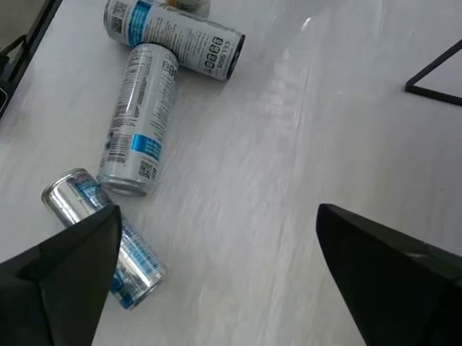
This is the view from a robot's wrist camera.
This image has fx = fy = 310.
forward gap from the fingertips along the gripper's axis to the blue label @ (145, 145) = 8 inches
the drink can @ (128, 174) separation from fingertips = 8 inches
side offset from the gripper to the blue label @ (145, 145) = Left by 2 inches
